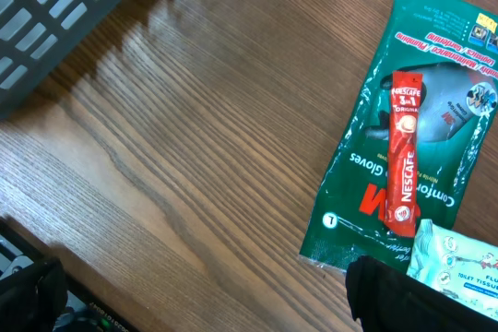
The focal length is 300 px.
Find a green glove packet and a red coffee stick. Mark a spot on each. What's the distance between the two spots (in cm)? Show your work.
Green glove packet: pixel (354, 205), depth ≈ 28.2 cm
Red coffee stick: pixel (403, 151), depth ≈ 27.7 cm
Difference across the image ≈ 6.7 cm
Depth difference = 28.2 - 27.7 = 0.5 cm
Total distance = sqrt(difference across the image^2 + depth difference^2) = sqrt(6.7^2 + 0.5^2) = 6.7 cm
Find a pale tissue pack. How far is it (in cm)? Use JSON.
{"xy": [459, 267], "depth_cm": 26.6}
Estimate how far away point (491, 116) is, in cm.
28.7
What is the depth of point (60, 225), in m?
0.30
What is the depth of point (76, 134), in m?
0.30
